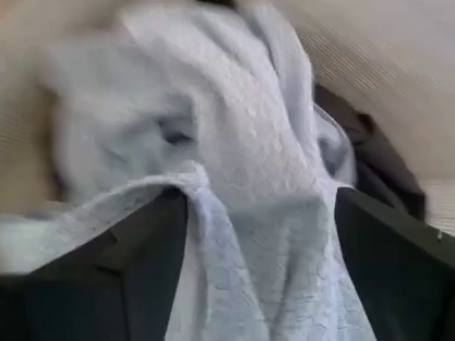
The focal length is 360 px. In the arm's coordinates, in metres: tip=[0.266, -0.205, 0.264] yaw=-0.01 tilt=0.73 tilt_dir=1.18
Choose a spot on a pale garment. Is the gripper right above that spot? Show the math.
Pale garment: pixel (243, 167)
Where the gripper would land: (238, 214)
Gap right in the image ≈ 0.001 m
Gap up in the image ≈ 0.017 m
Image right, in the arm's axes = (cos(yaw), sin(yaw)) = (cos(-0.01), sin(-0.01)) = (1.000, -0.010)
Image up, in the arm's axes = (-sin(yaw), cos(yaw)) = (0.010, 1.000)
Move = gap right × image right + gap up × image up = 0.001 × (1.000, -0.010) + 0.017 × (0.010, 1.000) = (0.001, 0.017) m
Target = tip + move = (0.266, -0.205) + (0.001, 0.017) = (0.267, -0.188) m
Distance to move = √(0.001² + 0.017²) = 0.017 m
Lined up (within 0.02 m)? 0.017 < 0.02, so yes
